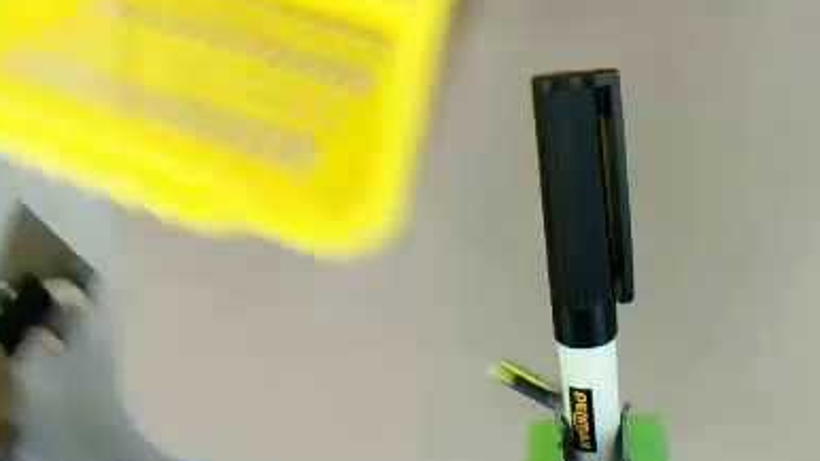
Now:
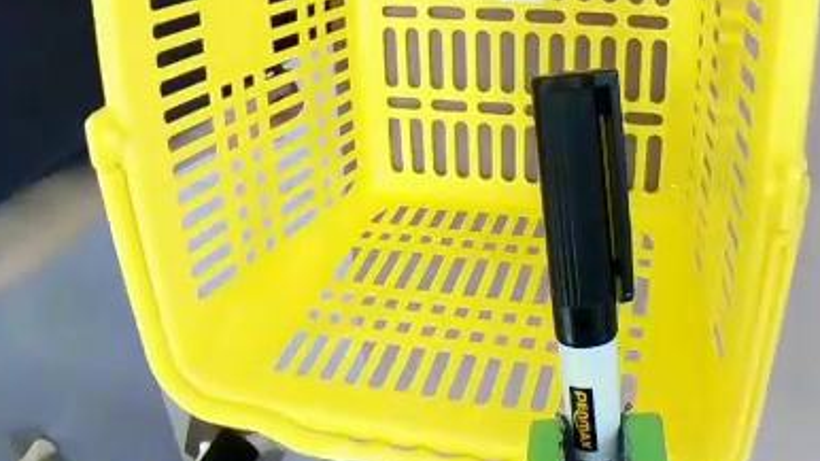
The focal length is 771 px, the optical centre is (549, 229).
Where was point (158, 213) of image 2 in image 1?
out of view
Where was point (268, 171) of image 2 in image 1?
out of view
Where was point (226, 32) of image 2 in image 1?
out of view
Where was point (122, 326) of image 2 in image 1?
out of view
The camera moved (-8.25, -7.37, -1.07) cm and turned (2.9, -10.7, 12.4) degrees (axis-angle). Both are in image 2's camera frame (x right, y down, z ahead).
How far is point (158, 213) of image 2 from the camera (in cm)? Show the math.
Match in image 1: out of view, so can't triangulate
Depth by eye: about 28.9 cm
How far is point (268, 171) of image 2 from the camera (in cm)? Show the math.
Match in image 1: out of view, so can't triangulate
Depth by eye: about 36.2 cm
